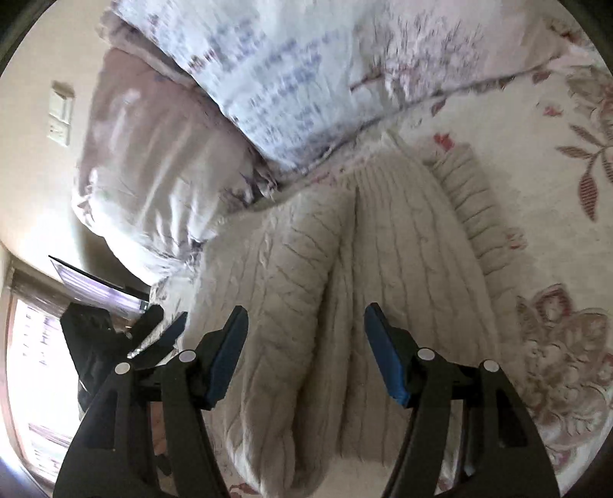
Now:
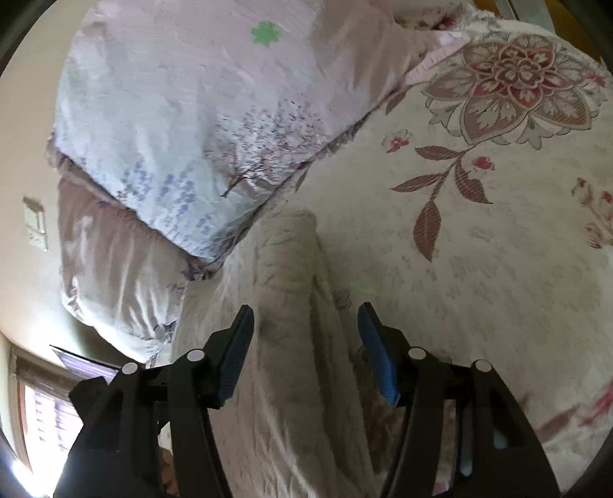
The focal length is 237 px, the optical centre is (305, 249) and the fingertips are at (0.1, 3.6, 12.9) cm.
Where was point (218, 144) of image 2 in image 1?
[375, 27]
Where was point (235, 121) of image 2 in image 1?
[408, 12]
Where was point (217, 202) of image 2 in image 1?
[338, 93]
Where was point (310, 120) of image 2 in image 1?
[478, 51]
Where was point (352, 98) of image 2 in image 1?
[516, 52]
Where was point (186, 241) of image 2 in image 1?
[269, 134]
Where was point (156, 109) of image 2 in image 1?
out of view
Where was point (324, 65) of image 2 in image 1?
[506, 14]
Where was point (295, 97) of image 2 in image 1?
[476, 23]
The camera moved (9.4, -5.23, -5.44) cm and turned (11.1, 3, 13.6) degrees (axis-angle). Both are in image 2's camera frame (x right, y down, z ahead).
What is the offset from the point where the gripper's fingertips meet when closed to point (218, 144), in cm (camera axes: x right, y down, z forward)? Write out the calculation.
Same point in image 1: (375, 27)
Lens distortion: too large to triangulate
Depth by eye ≈ 20.4 cm
Right of the camera ≈ -8.6 cm
Down from the camera ≈ -10.2 cm
Offset = (right, down, depth) - fingertips = (-8.6, -10.2, 20.4) - (0.1, 3.6, 12.9) = (-8.7, -13.8, 7.5) cm
Is that point where the fingertips would close? no
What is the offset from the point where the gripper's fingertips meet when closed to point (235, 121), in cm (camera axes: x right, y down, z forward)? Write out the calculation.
Same point in image 1: (408, 12)
Lens distortion: too large to triangulate
Depth by eye ≈ 18.7 cm
Right of the camera ≈ -6.4 cm
Down from the camera ≈ -11.7 cm
Offset = (right, down, depth) - fingertips = (-6.4, -11.7, 18.7) - (0.1, 3.6, 12.9) = (-6.5, -15.3, 5.8) cm
Is that point where the fingertips would close? no
